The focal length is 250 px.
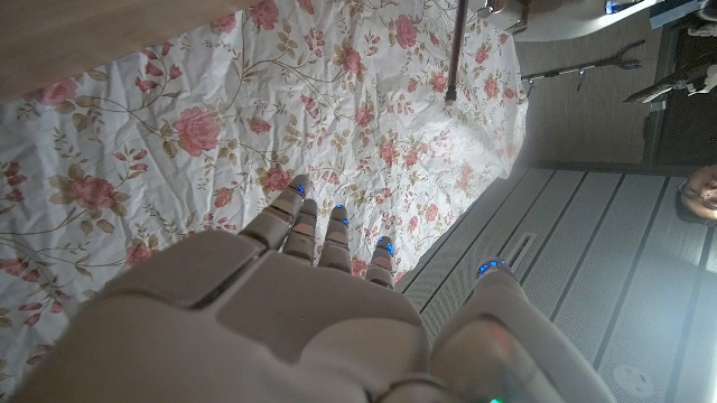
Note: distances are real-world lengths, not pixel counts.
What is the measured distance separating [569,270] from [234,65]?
1775 mm

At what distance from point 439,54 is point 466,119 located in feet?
0.75

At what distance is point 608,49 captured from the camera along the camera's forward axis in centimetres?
142.5

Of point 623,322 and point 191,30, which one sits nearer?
point 191,30

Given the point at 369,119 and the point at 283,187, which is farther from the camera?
the point at 369,119

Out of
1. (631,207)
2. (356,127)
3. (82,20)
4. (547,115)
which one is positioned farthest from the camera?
(547,115)

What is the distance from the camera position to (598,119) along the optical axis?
166.8 centimetres

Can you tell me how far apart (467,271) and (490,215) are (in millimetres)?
522

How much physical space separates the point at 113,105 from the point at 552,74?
2.19 m

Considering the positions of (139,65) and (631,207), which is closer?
(139,65)

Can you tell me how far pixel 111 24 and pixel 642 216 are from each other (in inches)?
88.07

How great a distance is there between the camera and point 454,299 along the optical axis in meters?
1.56

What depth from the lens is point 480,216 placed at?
6.466 ft

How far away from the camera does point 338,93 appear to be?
62.8 centimetres

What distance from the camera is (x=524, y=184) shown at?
2036 mm

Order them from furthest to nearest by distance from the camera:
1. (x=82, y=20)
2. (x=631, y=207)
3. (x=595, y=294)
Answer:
(x=631, y=207), (x=595, y=294), (x=82, y=20)

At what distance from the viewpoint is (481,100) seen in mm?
940

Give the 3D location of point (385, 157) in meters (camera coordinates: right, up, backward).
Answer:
(0.066, 0.144, -0.730)

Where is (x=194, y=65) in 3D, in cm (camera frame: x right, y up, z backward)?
(-31.8, 25.3, -47.3)

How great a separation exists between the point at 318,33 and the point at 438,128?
0.44m

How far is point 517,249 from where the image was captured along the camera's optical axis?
1.64 m

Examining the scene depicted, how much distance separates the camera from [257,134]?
558 mm

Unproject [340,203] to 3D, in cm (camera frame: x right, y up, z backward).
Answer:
(-6.5, 1.9, -70.6)
